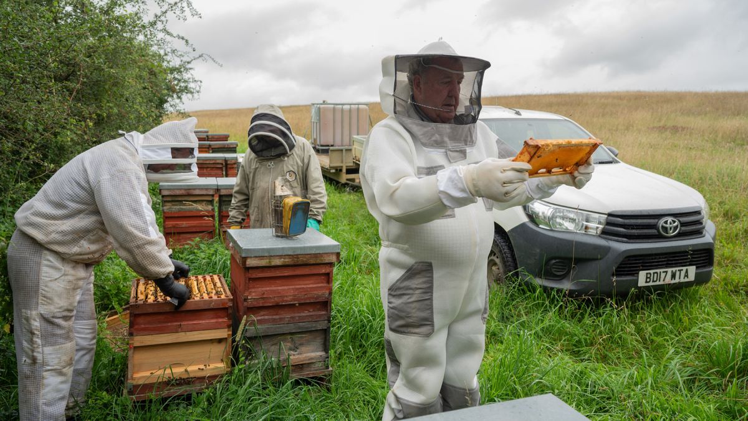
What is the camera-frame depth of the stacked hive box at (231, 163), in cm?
806.2
